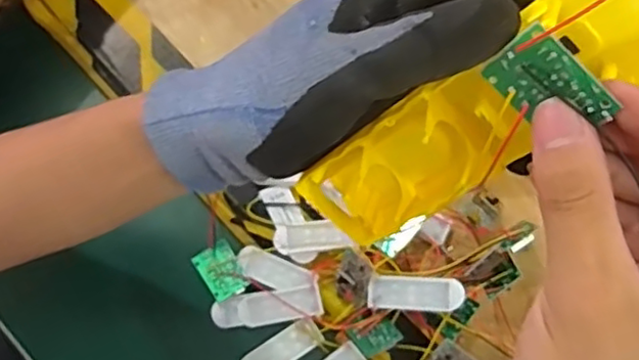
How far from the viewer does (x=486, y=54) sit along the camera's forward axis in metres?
0.205

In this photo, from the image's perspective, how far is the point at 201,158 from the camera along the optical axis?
0.880ft

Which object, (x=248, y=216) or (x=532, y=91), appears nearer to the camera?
(x=532, y=91)

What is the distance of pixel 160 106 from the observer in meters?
0.262

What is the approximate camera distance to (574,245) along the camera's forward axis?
190mm

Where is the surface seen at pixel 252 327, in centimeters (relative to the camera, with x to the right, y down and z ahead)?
(-4.5, 9.8, 44.2)

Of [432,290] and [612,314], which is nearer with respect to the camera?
[612,314]

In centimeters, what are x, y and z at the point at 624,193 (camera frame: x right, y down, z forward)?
(9.8, 0.4, 21.7)

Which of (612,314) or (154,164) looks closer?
(612,314)

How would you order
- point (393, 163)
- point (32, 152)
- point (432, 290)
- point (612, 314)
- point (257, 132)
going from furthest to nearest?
point (432, 290), point (32, 152), point (393, 163), point (257, 132), point (612, 314)

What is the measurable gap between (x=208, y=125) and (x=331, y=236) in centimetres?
20.2

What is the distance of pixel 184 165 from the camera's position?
27.5 cm

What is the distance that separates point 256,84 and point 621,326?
0.135 metres

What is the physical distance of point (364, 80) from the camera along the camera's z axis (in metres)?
0.211

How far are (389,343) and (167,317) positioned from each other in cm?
15.0

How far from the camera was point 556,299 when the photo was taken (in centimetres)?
19.2

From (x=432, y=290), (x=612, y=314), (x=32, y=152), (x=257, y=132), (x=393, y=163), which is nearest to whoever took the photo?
(x=612, y=314)

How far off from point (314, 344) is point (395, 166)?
21.1cm

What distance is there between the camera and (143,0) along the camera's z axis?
19.96 inches

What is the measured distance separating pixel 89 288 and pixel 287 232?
138mm

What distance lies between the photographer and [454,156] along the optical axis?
0.839 feet

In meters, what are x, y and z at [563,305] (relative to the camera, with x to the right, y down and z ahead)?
(0.069, 0.036, 0.191)

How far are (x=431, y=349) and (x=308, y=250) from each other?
100 millimetres
